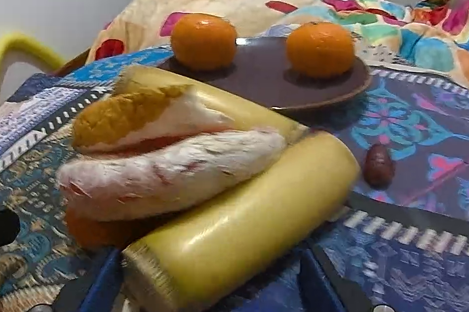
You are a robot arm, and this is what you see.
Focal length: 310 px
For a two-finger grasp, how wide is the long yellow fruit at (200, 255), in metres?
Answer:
Something like 0.032 metres.
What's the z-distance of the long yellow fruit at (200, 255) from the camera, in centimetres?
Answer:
Depth: 9.9 centimetres.
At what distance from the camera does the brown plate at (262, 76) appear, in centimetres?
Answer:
The brown plate at (262, 76) sits about 27.1 centimetres away.
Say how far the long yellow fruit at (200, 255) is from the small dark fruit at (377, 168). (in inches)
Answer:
Around 4.6 inches, point to point.
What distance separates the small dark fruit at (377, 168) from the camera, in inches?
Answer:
Maybe 6.1 inches.
